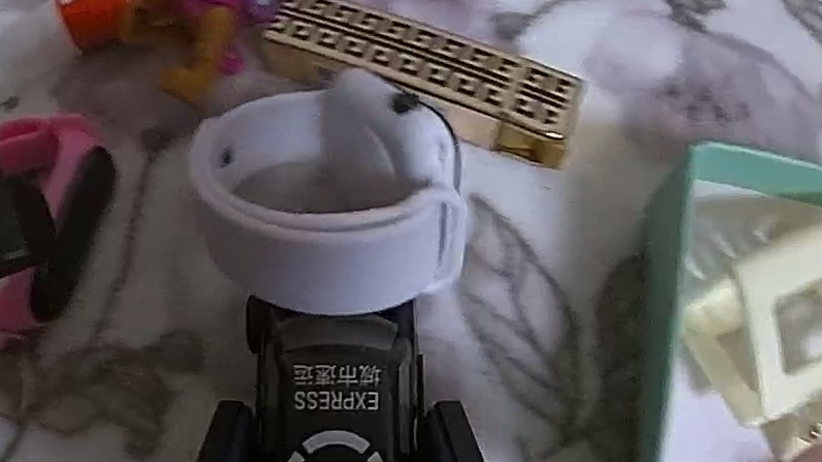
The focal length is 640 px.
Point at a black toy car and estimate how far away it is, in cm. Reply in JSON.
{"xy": [334, 455], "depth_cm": 10.4}
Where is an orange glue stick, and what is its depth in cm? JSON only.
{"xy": [94, 16], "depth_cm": 16.2}
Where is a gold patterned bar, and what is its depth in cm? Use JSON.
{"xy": [424, 72], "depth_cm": 14.5}
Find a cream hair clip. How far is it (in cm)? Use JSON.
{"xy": [796, 320], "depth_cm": 12.6}
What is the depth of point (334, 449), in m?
0.105
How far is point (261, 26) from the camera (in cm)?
17.0
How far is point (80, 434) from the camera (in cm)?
13.4
